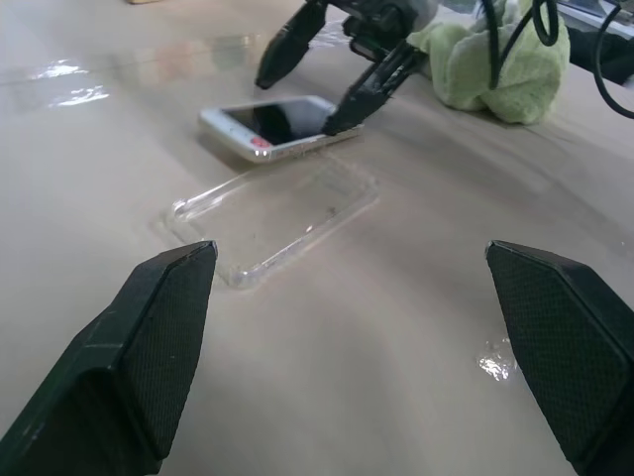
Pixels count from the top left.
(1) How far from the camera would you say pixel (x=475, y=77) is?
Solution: Estimated at 32.8 cm.
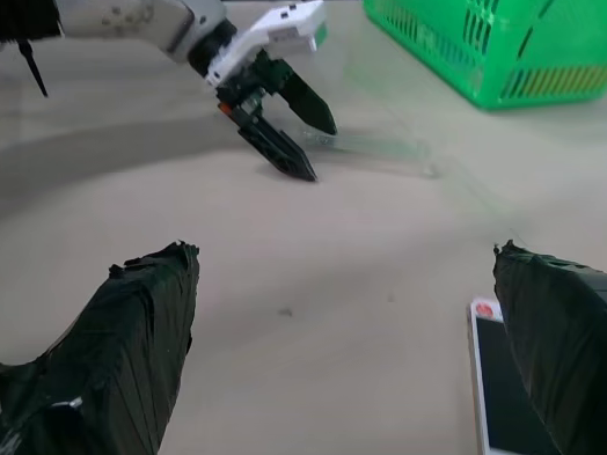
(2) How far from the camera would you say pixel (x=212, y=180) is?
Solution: Estimated at 35.1 cm.
